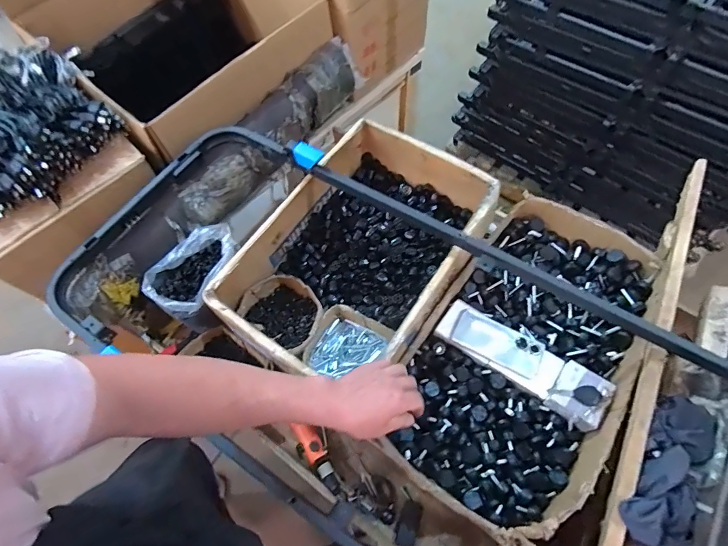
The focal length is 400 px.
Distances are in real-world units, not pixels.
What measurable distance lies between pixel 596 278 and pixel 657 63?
0.679m

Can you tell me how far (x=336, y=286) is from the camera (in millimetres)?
846

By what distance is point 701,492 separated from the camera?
0.542 meters

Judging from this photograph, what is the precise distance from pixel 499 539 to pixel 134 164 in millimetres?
896

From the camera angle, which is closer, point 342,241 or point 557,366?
point 557,366

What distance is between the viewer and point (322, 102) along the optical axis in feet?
3.209

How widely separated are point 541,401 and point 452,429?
16.2 cm

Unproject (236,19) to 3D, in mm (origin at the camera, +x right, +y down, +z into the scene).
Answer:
(-371, -737, 1181)

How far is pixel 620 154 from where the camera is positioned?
1532 mm

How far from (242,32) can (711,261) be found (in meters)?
1.722

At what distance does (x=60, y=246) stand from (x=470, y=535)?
0.934 m

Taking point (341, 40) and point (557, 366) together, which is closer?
point (557, 366)

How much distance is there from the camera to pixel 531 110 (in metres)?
1.754

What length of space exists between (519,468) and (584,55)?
3.820 ft

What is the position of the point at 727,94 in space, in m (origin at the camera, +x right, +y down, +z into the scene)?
(0.945, -0.465, 1.050)

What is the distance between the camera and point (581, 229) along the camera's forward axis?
0.823 m

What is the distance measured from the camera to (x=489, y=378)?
734 mm

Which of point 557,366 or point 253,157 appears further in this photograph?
point 253,157

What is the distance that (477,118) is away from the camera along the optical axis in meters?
1.700

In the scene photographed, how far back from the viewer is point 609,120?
1.258m

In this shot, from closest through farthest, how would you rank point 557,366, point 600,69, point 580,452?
point 580,452, point 557,366, point 600,69

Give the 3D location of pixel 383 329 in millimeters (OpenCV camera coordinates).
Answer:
(38, 111, 782)

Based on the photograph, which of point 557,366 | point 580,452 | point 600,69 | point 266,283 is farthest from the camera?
point 600,69
